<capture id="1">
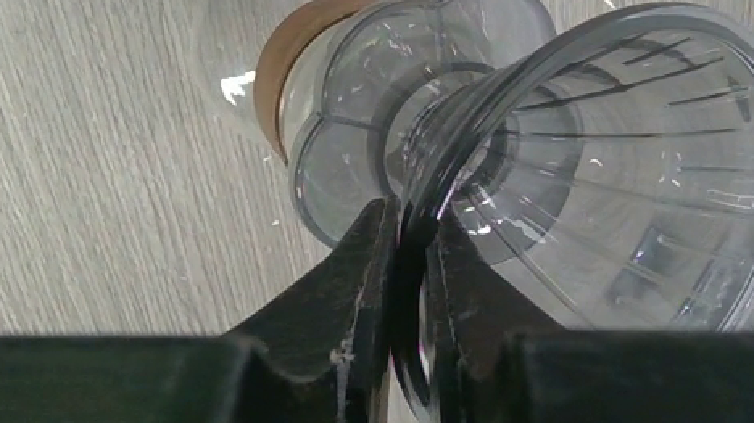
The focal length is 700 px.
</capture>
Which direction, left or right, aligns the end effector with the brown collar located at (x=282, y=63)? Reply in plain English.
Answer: left
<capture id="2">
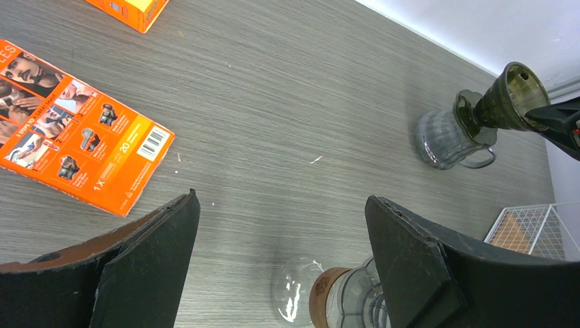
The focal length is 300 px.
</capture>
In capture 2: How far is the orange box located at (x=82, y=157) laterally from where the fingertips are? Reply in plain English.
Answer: Approximately 7.7in left.
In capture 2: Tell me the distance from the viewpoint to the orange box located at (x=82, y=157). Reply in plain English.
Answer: The camera is 11.0in from the orange box located at (x=82, y=157).
